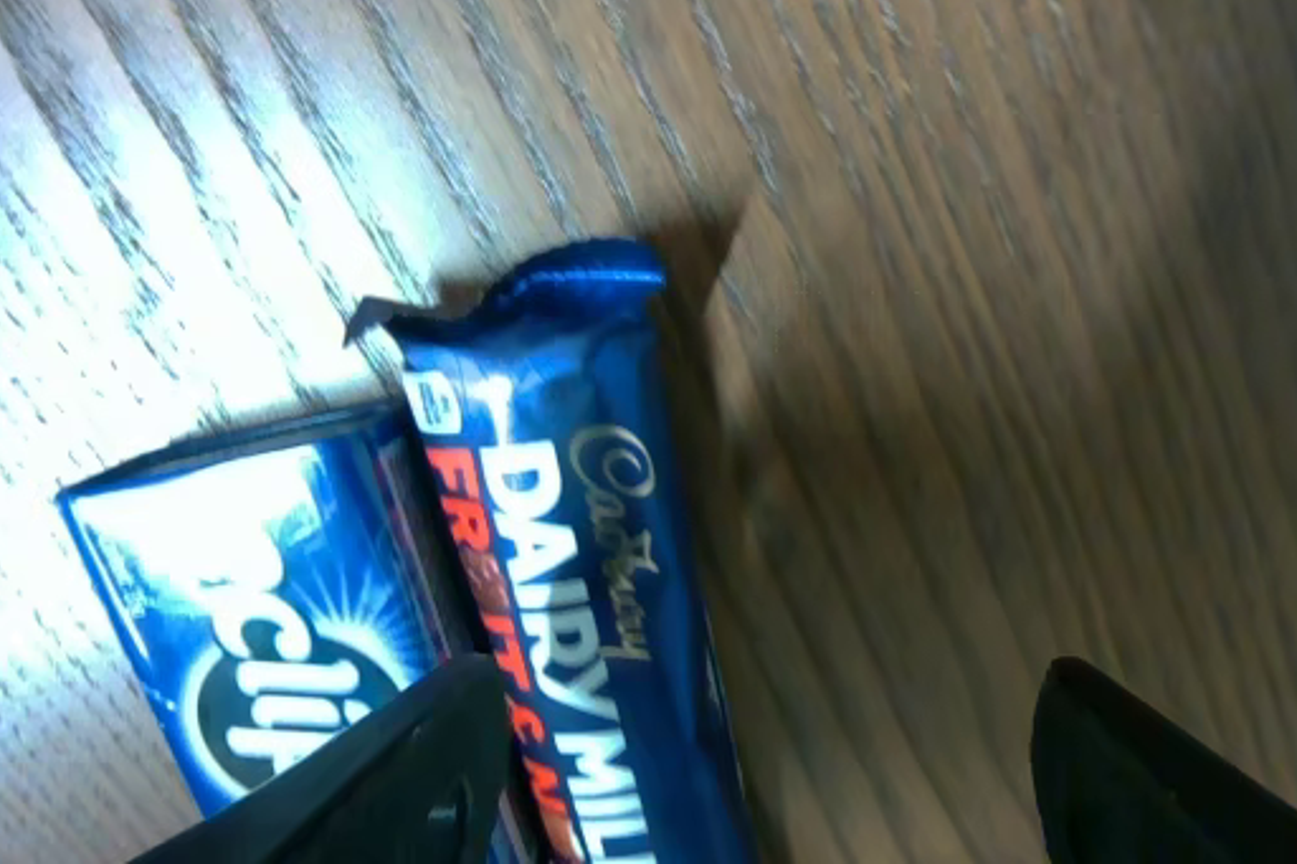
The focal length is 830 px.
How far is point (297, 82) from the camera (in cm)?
10.7
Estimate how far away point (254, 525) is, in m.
0.100
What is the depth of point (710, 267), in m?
0.117
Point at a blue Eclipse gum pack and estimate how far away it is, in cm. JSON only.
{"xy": [259, 535], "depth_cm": 10.0}
